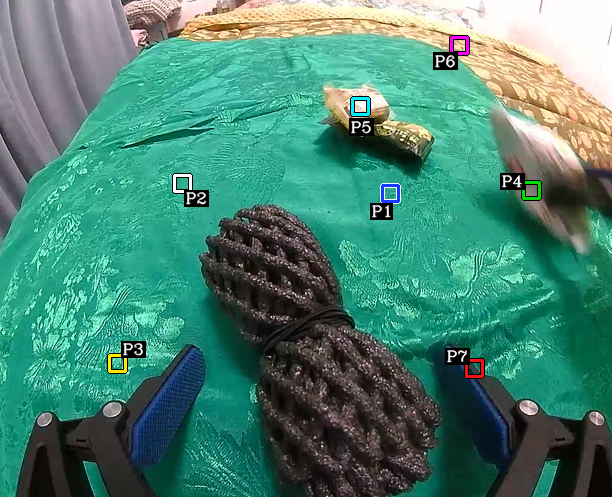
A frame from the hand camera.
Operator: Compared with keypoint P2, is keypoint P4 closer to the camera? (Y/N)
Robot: Y.
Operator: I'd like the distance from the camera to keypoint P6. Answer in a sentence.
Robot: The camera is separated from keypoint P6 by 0.605m.
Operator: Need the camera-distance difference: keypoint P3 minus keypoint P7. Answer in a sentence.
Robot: Subtracting the depth of keypoint P7 from that of keypoint P3 gives 0.024m.
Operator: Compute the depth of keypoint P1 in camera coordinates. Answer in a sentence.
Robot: Relative to the camera, keypoint P1 sits at a depth of 0.169m.
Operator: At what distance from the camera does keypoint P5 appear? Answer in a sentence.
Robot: The depth of keypoint P5 is 0.172m.
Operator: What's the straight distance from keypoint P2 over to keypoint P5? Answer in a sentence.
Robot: From keypoint P2 to keypoint P5 it is 0.132m.
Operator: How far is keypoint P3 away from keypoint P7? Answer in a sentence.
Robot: Keypoint P3 and keypoint P7 sit about 0.152m from each other.
